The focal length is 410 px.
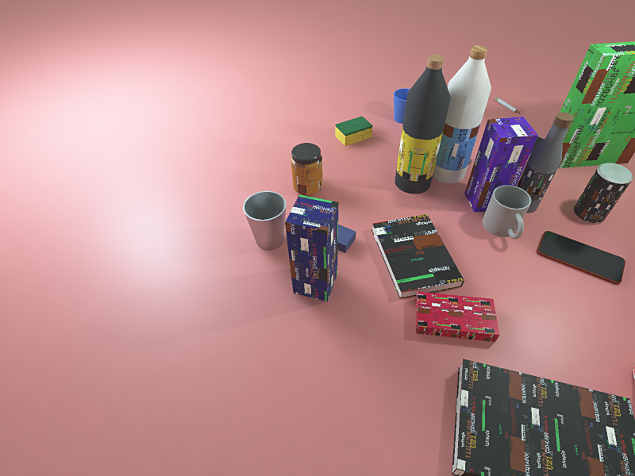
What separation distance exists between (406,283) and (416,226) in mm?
157

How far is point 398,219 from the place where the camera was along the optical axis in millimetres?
914

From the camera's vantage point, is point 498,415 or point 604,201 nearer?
point 498,415

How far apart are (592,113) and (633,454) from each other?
0.71 meters

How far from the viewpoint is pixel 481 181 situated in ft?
2.96

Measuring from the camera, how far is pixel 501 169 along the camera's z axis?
2.834ft

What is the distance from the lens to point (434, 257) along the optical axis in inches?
33.05

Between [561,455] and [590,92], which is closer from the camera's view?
[561,455]

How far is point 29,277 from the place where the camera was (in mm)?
859

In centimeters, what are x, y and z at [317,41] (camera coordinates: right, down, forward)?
(-0.2, -75.8, 160.0)

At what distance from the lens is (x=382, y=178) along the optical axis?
104.4 cm

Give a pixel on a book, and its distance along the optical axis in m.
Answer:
[416, 256], 0.842 m

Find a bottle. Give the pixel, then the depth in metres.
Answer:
(463, 117), 0.891 metres

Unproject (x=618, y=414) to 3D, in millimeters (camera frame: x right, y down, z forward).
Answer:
(448, 263, 616)

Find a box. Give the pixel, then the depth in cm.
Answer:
(602,108), 92.9 cm

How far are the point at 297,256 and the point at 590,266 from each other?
594 millimetres

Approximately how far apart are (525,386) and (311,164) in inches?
23.60

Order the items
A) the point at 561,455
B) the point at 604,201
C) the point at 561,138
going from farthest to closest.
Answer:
the point at 604,201, the point at 561,138, the point at 561,455

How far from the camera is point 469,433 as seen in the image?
1.981 ft

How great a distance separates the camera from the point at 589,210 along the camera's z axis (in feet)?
2.96

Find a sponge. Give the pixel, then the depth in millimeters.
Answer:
[353, 130], 1120 millimeters
